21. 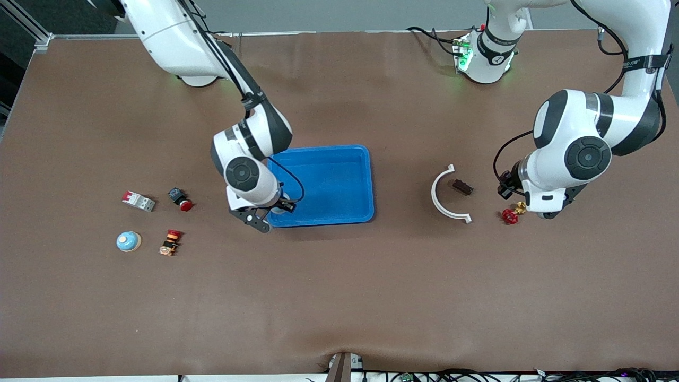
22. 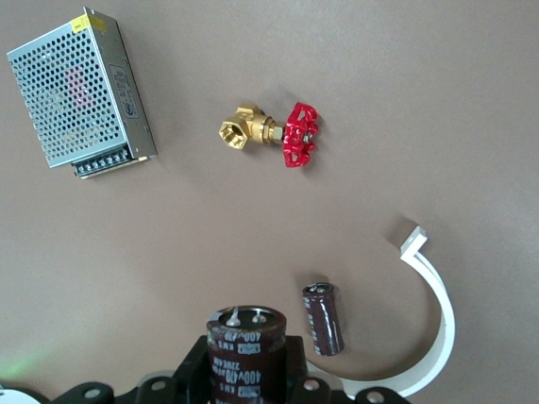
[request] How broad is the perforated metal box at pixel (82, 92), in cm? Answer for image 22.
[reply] About 10.8cm, judging by the image.
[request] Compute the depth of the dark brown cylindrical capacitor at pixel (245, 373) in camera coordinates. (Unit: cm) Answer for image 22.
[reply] It's about 12.5cm away.
